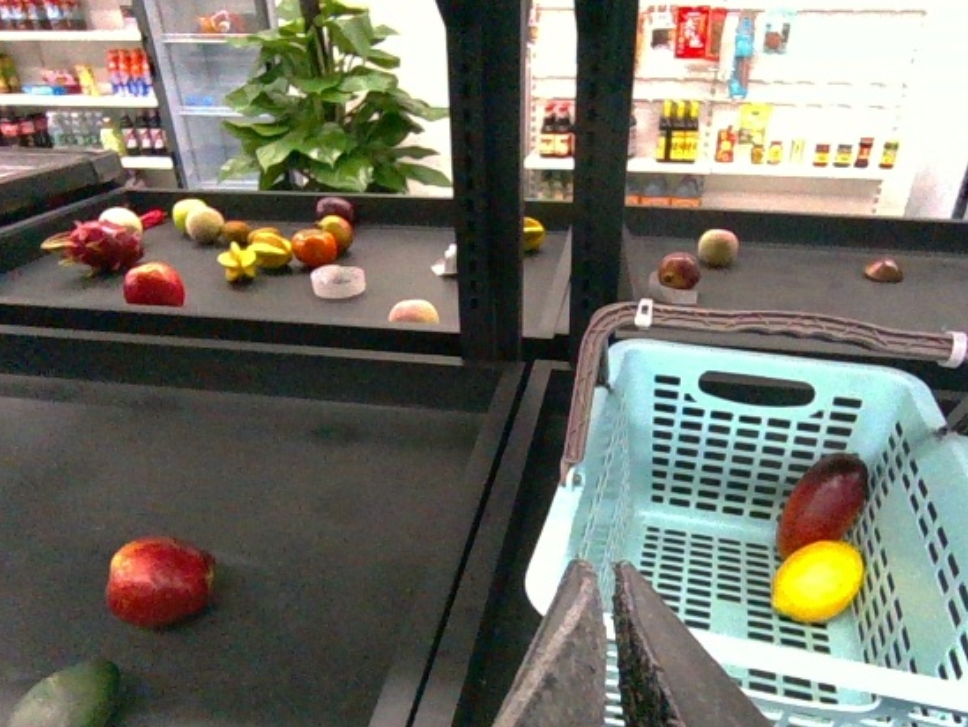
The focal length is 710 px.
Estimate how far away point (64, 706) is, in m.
0.506
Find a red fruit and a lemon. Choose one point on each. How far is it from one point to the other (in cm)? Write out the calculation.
Red fruit: at (159, 581), depth ≈ 59.8 cm
Lemon: at (820, 581), depth ≈ 59.5 cm
Difference across the image ≈ 56.4 cm
Depth difference = 59.8 - 59.5 = 0.3 cm
Total distance = √(difference across the image² + depth difference²) = √(56.4² + 0.3²) = 56.4 cm
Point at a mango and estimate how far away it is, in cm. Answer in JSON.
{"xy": [824, 502], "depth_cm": 64.0}
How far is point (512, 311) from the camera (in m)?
0.918
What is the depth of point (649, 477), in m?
0.737
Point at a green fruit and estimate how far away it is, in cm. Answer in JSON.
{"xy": [55, 720], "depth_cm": 49.8}
